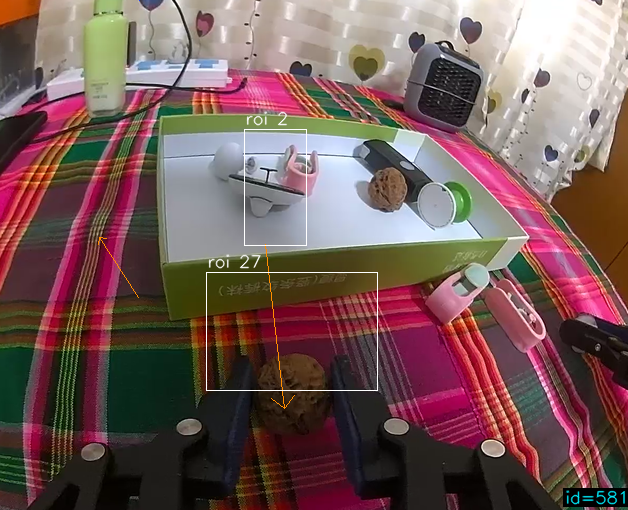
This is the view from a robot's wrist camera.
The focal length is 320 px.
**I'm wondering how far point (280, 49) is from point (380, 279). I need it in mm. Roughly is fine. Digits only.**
493

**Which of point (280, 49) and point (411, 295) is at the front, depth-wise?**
point (411, 295)

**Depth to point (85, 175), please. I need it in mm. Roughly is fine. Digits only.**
189

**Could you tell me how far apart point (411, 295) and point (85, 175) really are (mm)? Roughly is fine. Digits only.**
237

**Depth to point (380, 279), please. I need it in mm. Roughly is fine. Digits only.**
164

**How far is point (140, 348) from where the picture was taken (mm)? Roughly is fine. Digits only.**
117

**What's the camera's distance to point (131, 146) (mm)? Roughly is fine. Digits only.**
224

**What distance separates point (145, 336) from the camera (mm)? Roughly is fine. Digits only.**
122

